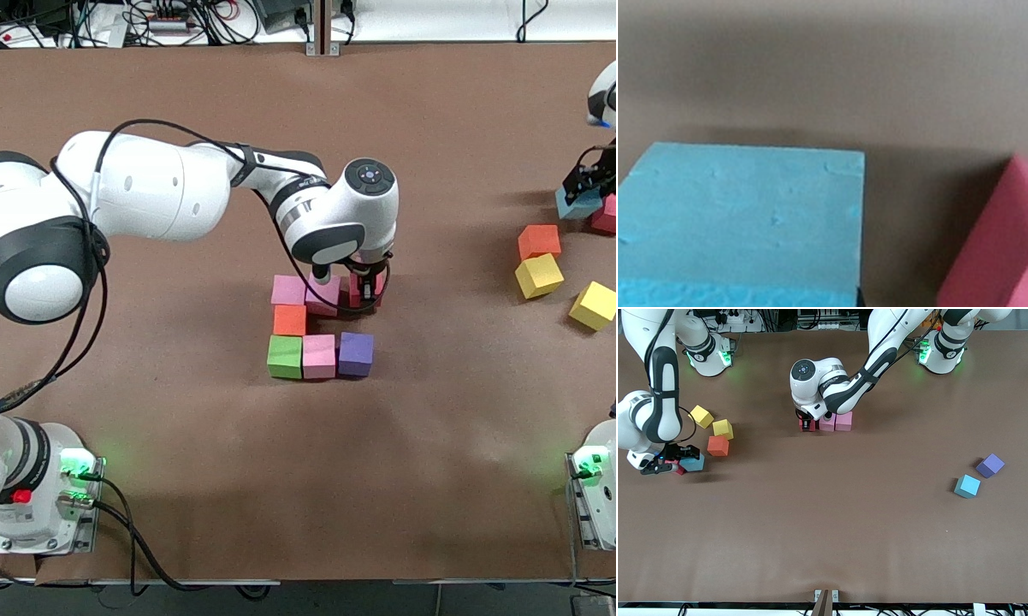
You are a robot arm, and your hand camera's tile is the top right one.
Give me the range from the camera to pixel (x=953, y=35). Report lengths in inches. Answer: Roughly 7.8 inches
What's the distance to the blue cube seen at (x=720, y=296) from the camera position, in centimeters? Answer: Roughly 11.0 centimeters
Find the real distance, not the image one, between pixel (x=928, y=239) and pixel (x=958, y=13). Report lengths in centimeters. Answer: Roughly 7.8 centimeters
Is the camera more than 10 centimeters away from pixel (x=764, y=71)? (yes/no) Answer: Yes
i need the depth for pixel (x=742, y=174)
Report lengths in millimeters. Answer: Roughly 147 millimeters
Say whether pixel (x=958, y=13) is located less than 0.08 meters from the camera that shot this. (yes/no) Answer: No
